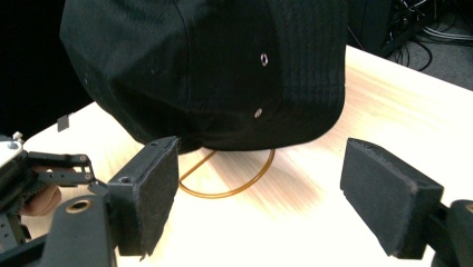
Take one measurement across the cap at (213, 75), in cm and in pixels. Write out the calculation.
True size ≈ 21.8 cm
Edge pixels: (78, 75), (344, 75)
Apparent size = 344 - 78 = 266 px
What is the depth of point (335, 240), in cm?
24.9
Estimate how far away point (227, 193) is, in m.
0.309
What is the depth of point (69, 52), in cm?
17.6
